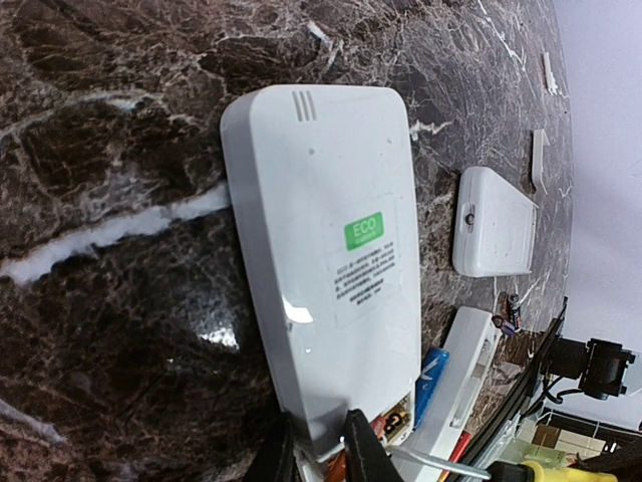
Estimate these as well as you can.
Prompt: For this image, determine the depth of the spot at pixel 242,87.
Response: 79 millimetres.

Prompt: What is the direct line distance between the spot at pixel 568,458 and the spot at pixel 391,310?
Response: 835 millimetres.

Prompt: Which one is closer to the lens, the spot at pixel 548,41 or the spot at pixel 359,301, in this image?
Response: The spot at pixel 359,301.

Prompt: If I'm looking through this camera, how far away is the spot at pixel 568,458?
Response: 517 millimetres.

